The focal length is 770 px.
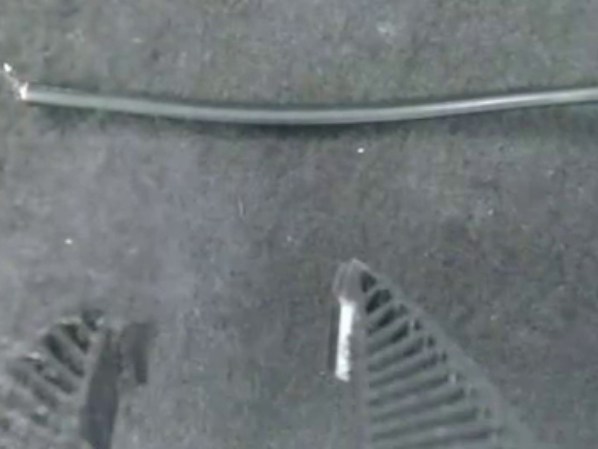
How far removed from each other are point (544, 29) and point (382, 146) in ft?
0.131

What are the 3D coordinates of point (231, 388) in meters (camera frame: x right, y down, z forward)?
(-0.014, 0.034, 0.160)

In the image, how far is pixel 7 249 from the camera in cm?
15.8

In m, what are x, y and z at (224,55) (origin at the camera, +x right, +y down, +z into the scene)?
(-0.015, -0.035, 0.159)

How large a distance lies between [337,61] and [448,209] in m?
0.038

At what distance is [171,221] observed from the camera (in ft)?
0.522

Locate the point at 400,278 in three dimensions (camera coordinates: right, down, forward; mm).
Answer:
(21, 11, 161)

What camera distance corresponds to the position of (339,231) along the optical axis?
161mm

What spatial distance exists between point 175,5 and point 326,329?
74mm

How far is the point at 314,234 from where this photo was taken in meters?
0.160

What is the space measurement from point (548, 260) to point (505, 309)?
13 millimetres

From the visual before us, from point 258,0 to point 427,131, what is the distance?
1.74 inches

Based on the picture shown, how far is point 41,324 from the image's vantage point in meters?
0.158

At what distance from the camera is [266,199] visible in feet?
0.525

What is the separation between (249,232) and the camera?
16.0cm

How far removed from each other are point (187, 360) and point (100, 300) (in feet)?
0.072

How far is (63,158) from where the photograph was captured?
0.158 metres

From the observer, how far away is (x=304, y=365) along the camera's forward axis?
161 mm
